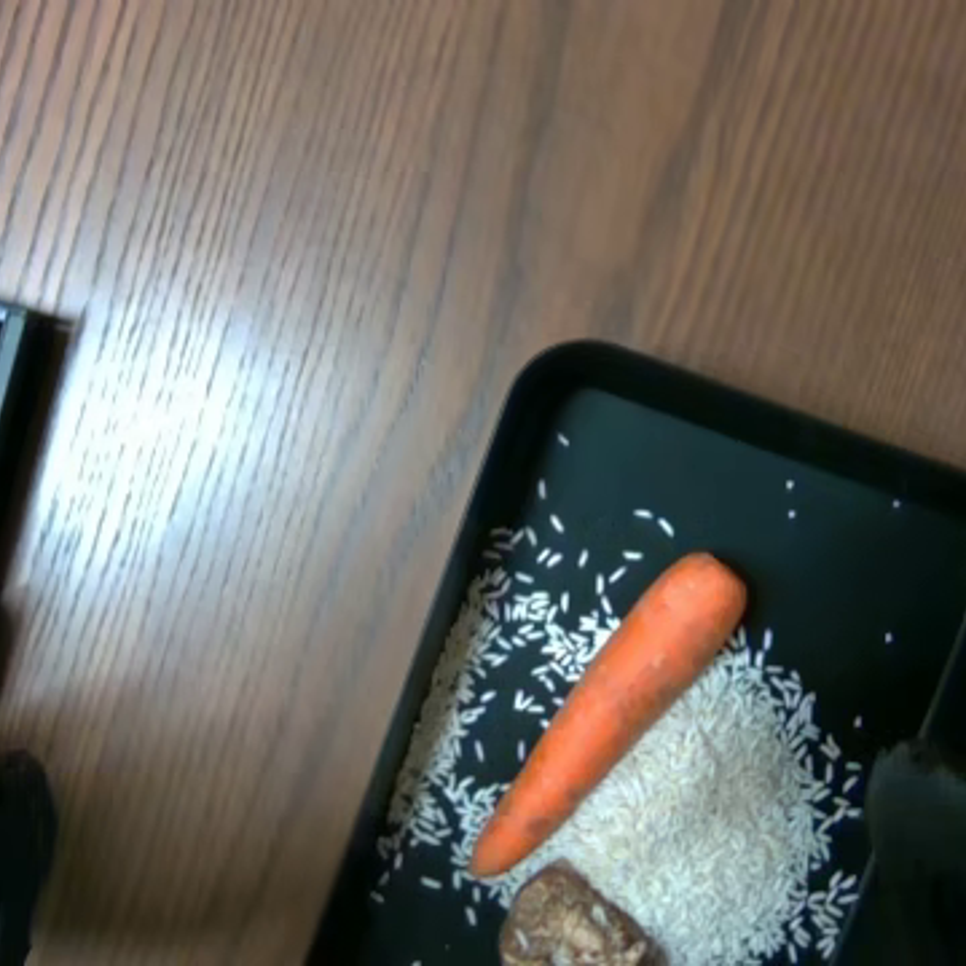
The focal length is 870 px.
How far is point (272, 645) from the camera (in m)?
0.311
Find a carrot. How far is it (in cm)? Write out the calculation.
Pixel: (666, 639)
Edges: (476, 874), (726, 568)
Size in the image = √((726 - 476)² + (874 - 568)²) = 395 px
Actual size ≈ 13.6 cm
Distance from the camera = focal length · actual size / size in the image = 870 · 13.6 / 395 = 30.0 cm
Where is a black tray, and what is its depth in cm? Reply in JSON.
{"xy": [919, 575], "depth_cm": 29.8}
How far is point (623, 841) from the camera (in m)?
0.299
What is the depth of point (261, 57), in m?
0.299
